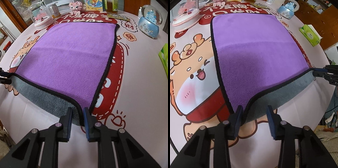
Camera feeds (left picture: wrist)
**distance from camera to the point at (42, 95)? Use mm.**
143 mm.

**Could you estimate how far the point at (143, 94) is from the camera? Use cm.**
13.5 cm.

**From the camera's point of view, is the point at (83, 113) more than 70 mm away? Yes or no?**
Yes.

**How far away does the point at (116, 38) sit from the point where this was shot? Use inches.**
7.9 in.

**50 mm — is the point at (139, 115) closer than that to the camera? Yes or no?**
No.

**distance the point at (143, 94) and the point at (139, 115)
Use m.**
0.047 m.

